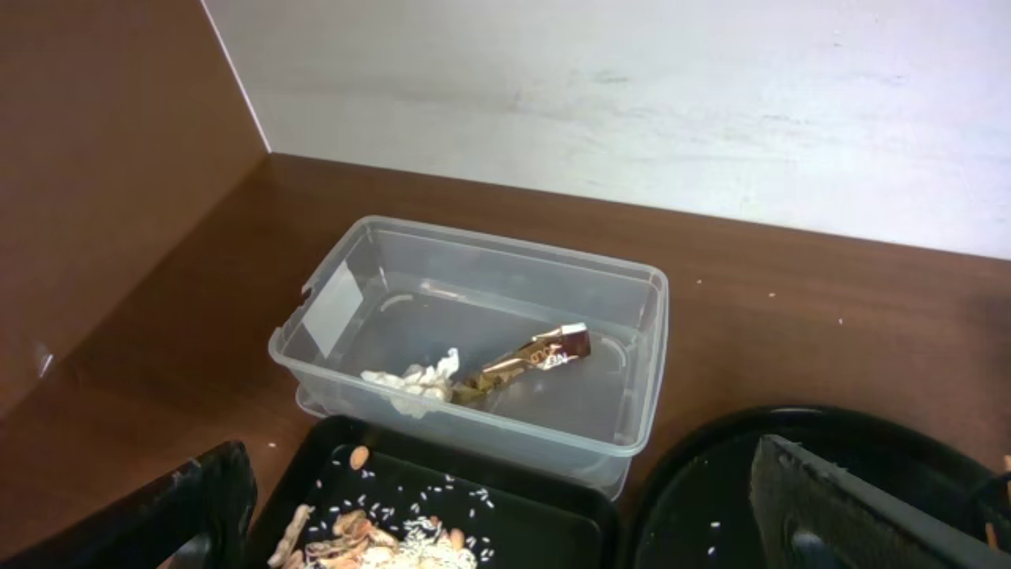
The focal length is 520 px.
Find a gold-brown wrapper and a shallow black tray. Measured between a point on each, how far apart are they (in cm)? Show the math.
Gold-brown wrapper: pixel (556, 346), depth ≈ 49.9 cm
Shallow black tray: pixel (553, 519), depth ≈ 42.2 cm
Offset in the image plane ≈ 13.4 cm
Depth offset = 49.9 - 42.2 = 7.7 cm
Total distance = √(offset in the image plane² + depth offset²) = √(13.4² + 7.7²) = 15.5 cm
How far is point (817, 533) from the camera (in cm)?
7.7
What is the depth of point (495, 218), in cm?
68.0
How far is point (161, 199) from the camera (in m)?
0.645
